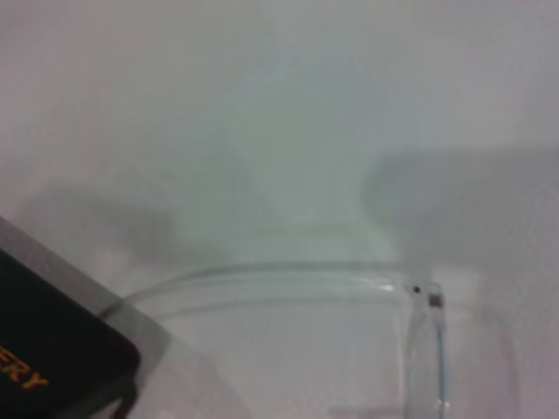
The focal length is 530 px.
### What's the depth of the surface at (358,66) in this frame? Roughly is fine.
30 centimetres

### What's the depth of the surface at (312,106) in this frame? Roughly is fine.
29 centimetres

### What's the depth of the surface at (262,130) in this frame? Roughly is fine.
29 centimetres

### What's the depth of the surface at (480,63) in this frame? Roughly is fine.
29 centimetres

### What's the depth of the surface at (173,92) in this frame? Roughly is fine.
30 centimetres

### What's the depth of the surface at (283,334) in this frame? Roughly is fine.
26 centimetres

